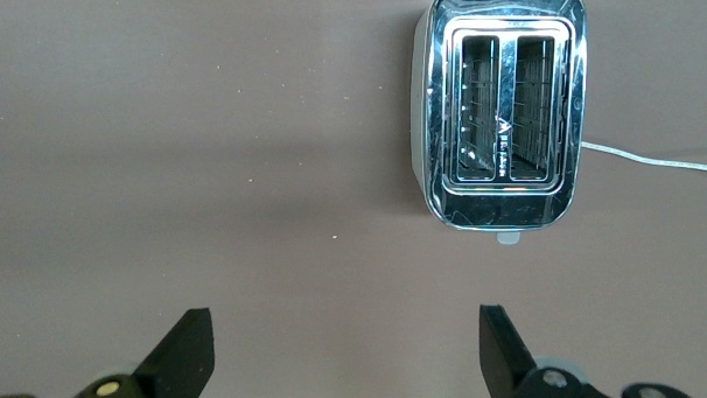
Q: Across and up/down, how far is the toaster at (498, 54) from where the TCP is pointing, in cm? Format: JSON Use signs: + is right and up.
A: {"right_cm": 13.0, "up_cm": 11.9}
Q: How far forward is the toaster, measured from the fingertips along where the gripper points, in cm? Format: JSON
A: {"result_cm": 27.9}
